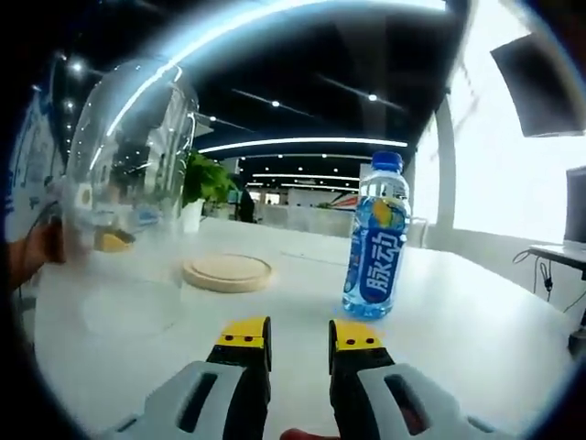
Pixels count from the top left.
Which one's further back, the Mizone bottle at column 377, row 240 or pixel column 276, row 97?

Pixel column 276, row 97.

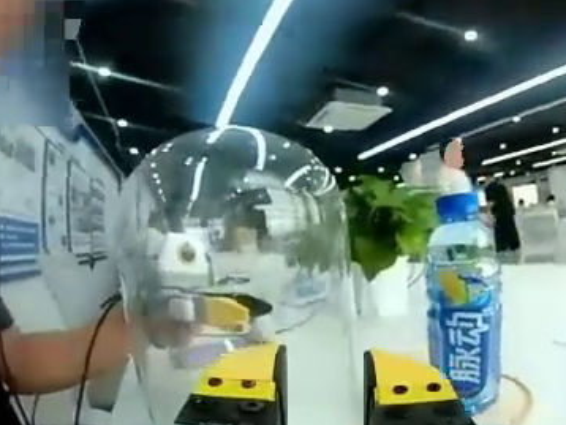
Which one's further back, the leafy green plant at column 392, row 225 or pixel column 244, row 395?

The leafy green plant at column 392, row 225.

